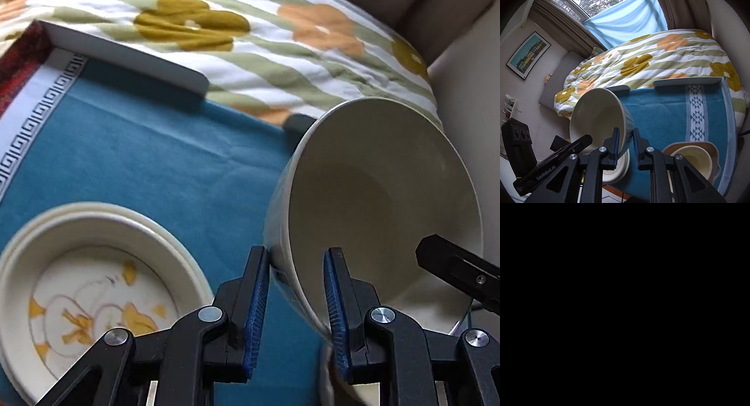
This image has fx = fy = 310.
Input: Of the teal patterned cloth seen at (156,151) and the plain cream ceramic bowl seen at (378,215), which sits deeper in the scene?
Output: the teal patterned cloth
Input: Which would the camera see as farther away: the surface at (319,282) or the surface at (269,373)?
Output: the surface at (269,373)
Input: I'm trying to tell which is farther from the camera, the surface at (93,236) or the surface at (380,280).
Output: the surface at (93,236)
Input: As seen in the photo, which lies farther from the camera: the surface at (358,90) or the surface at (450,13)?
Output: the surface at (450,13)
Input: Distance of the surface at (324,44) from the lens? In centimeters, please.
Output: approximately 79.2 cm
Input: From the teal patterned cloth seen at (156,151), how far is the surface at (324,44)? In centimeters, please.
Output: approximately 68.9 cm
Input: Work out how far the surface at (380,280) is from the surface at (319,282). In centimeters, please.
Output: approximately 3.8 cm
